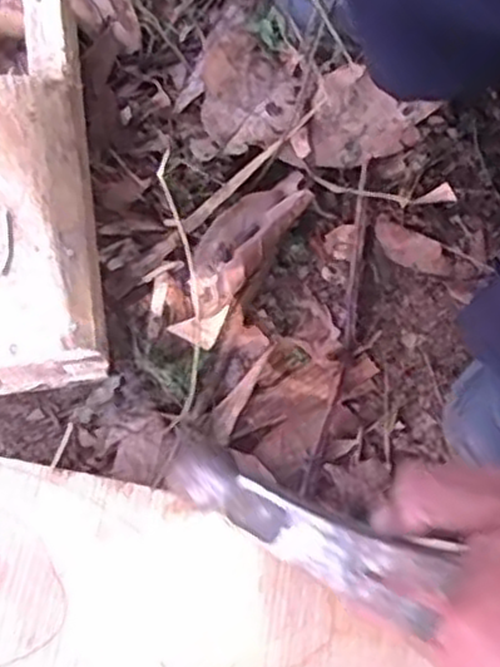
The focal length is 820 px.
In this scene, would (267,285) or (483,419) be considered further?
(267,285)

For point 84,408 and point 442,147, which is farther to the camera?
point 442,147

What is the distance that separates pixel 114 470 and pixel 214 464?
23.2cm

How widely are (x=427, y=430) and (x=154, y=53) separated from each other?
320mm

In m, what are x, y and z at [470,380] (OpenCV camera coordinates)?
(0.134, 0.028, 0.509)

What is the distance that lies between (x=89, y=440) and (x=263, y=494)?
0.856 ft

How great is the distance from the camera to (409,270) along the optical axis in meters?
0.552

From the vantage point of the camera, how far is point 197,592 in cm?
47.1

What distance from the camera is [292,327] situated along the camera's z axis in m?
0.541

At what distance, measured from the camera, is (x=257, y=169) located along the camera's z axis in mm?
556

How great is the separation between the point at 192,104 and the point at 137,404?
8.45 inches

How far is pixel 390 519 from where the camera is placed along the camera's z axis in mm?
303

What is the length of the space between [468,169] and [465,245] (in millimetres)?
54

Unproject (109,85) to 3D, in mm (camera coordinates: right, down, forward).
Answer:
(-98, -173, 565)

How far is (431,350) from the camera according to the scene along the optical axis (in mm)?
545

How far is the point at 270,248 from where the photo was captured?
0.533 metres

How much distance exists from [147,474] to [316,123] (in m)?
0.264

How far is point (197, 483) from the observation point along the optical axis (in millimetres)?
286

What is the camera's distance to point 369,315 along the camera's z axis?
0.547m

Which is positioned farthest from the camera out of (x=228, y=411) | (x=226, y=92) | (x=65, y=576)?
(x=226, y=92)

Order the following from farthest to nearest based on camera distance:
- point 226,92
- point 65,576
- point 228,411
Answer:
1. point 226,92
2. point 228,411
3. point 65,576

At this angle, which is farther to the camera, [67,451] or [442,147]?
[442,147]

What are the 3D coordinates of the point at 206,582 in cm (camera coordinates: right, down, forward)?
(-2.5, 14.1, 47.4)
